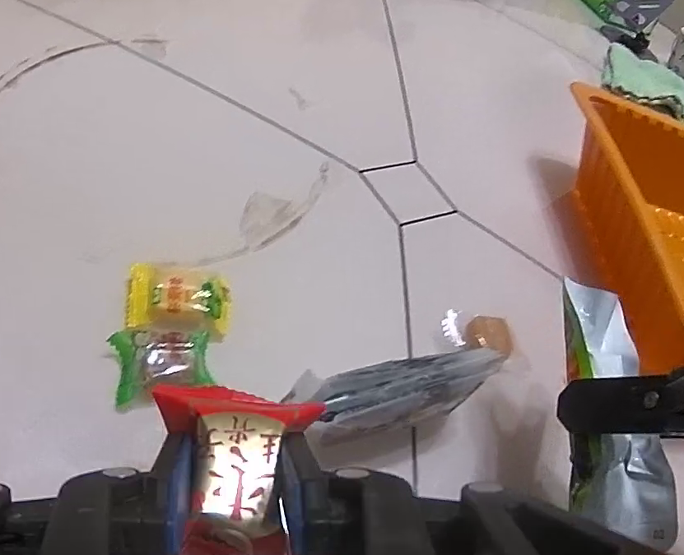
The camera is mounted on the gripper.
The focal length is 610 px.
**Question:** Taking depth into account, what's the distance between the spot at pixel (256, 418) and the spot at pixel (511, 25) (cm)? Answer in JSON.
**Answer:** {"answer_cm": 57.7}

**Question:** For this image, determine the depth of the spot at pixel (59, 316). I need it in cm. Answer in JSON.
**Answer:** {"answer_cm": 24.4}

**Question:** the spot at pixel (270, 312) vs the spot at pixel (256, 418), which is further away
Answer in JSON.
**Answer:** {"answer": "spot at pixel (270, 312)"}

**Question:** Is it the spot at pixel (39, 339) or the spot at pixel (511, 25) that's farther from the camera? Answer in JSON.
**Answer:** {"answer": "spot at pixel (511, 25)"}

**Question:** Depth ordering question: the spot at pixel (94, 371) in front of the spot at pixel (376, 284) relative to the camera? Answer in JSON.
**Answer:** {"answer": true}

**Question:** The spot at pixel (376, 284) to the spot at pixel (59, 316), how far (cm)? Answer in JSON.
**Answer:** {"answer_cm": 15.2}

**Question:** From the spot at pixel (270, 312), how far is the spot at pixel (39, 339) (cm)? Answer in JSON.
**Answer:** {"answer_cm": 10.4}

